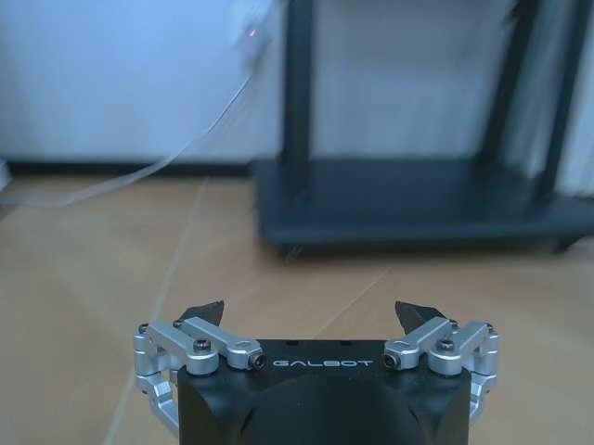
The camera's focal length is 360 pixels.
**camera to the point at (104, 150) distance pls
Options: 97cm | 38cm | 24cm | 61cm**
97cm

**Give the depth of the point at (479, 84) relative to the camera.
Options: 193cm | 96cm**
96cm

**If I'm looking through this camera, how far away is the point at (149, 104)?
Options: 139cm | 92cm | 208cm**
92cm

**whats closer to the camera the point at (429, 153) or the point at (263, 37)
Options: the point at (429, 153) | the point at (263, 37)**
the point at (263, 37)

